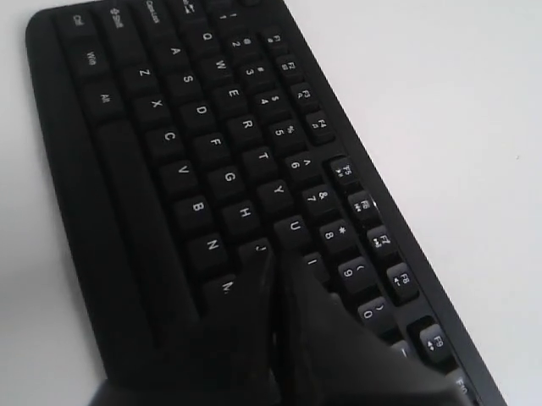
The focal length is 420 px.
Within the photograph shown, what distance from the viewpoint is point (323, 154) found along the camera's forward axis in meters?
0.214

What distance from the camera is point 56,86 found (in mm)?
202

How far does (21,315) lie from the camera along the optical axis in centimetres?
17.1

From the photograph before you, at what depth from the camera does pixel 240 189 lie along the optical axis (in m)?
0.193

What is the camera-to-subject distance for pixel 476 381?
0.180m

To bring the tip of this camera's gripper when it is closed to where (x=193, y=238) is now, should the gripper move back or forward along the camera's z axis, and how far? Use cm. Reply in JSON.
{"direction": "forward", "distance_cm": 6.1}

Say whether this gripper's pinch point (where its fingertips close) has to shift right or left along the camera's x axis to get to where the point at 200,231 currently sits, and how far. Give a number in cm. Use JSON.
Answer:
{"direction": "left", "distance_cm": 3.2}

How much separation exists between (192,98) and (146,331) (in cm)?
11.2

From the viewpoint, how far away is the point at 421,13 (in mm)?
302

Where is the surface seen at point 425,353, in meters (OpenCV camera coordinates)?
(0.066, 0.071, 0.179)

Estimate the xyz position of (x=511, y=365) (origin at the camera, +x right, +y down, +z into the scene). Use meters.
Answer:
(0.119, 0.089, 0.209)

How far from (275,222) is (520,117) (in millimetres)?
198

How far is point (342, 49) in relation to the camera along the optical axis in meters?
0.272

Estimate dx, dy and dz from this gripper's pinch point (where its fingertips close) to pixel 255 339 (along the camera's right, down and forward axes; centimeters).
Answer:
(-0.4, -0.8, -5.0)

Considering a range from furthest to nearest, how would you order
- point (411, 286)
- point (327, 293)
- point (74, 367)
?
point (411, 286), point (74, 367), point (327, 293)

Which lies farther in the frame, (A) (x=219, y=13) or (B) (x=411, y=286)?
(A) (x=219, y=13)

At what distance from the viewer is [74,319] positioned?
0.572 feet

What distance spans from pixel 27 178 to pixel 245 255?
4.21 inches

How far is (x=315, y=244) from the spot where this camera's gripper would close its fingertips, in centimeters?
7.5

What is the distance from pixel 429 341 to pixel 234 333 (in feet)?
0.454

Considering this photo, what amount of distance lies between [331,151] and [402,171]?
0.055 m

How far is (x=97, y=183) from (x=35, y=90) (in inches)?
2.47

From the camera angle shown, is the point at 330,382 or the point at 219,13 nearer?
the point at 330,382

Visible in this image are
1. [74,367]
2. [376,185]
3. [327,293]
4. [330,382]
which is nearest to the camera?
[330,382]

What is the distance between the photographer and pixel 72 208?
181 mm

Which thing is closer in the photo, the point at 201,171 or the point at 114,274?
the point at 114,274

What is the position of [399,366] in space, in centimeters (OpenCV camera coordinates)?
(1.9, 2.6, 6.1)
